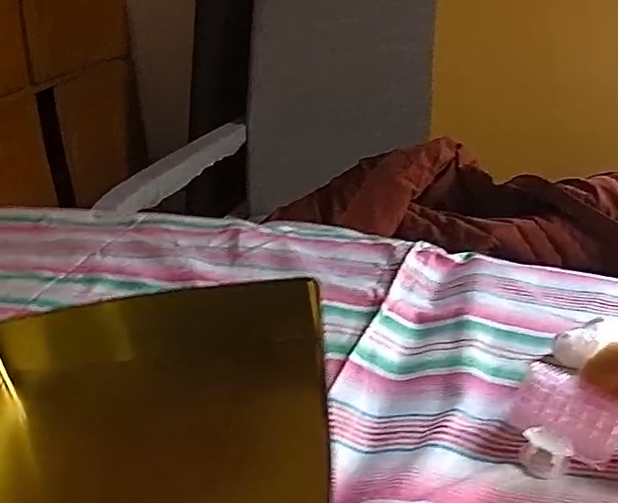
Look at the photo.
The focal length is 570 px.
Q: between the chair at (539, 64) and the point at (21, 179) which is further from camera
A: The point at (21, 179) is further away.
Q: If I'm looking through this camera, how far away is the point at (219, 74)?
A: It's about 125.0 centimetres away.
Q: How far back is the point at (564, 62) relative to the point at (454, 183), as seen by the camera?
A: 21.5 centimetres more distance.
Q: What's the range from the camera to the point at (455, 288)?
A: Close to 46.3 centimetres.
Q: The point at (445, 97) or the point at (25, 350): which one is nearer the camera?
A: The nearer one is the point at (25, 350).
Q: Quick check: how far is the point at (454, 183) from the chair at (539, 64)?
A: About 41.0 centimetres.
